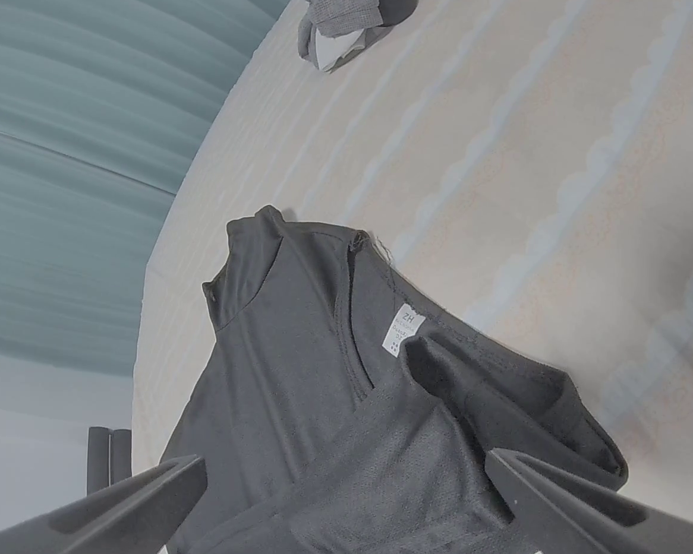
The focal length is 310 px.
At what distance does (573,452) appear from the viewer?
0.092m

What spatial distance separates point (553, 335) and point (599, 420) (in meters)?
0.044

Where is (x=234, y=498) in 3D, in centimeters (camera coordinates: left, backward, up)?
(11.6, -26.0, -22.8)

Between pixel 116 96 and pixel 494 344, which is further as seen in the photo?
pixel 116 96

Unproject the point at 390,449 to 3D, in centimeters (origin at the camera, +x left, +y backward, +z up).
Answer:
(-2.5, -15.4, -9.5)

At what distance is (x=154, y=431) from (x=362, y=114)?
0.726m

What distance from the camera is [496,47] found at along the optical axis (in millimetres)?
198

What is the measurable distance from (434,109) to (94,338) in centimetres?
247.5

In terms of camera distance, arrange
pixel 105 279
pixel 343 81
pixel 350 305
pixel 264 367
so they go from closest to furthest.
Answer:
pixel 350 305 < pixel 264 367 < pixel 343 81 < pixel 105 279

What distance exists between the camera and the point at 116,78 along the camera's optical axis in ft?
3.402

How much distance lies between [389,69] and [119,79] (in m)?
1.457

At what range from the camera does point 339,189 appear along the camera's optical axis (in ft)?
0.949

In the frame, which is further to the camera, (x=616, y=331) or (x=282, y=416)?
(x=282, y=416)

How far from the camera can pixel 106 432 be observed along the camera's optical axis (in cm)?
162.6

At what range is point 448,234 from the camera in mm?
188

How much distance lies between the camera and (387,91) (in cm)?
28.2

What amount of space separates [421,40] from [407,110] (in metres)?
0.100

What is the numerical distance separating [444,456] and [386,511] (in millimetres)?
48

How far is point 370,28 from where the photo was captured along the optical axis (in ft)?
1.022

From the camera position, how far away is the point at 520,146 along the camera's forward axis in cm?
16.7

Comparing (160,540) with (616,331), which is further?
(616,331)

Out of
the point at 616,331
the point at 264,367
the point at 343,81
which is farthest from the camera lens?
the point at 343,81

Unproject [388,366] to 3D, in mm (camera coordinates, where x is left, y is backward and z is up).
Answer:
(-27, -187, -56)
